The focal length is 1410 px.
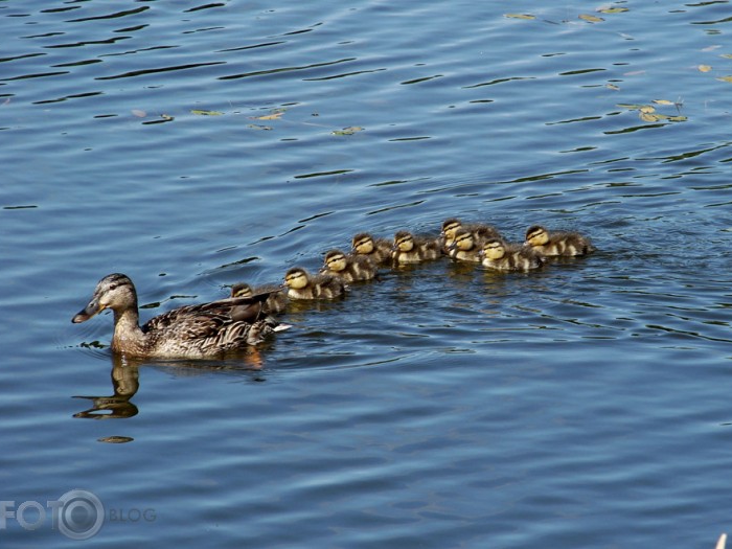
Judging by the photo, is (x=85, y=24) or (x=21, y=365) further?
(x=85, y=24)

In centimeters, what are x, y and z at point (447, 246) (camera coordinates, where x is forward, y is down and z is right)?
(1136, -23, 65)

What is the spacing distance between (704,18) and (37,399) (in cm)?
1069

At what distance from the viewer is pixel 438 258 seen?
11.4 metres

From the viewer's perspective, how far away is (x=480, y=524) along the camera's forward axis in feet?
23.6

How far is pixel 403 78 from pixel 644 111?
2.65 meters

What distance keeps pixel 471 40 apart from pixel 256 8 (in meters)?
2.96

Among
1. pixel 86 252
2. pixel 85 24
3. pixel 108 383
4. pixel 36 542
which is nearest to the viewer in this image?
pixel 36 542

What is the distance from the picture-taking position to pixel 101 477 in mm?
7836

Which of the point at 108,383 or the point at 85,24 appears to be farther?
the point at 85,24

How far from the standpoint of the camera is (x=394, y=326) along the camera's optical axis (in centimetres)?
998

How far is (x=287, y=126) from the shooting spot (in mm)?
14063

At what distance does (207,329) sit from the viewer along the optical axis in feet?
32.9

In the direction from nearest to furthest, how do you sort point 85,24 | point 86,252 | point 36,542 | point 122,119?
1. point 36,542
2. point 86,252
3. point 122,119
4. point 85,24

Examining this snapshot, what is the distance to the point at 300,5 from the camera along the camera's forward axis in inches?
701

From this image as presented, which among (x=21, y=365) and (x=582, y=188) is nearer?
(x=21, y=365)

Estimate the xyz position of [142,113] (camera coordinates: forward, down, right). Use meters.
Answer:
(14.38, -1.64, -2.27)

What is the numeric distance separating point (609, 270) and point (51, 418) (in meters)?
4.42

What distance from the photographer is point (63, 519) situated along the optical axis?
7419 millimetres

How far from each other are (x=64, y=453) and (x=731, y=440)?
12.6 ft

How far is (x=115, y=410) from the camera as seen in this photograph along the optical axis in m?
8.91

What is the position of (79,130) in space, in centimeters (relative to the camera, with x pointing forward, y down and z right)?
(1395, -143, -283)

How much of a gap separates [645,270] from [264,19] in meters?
8.05
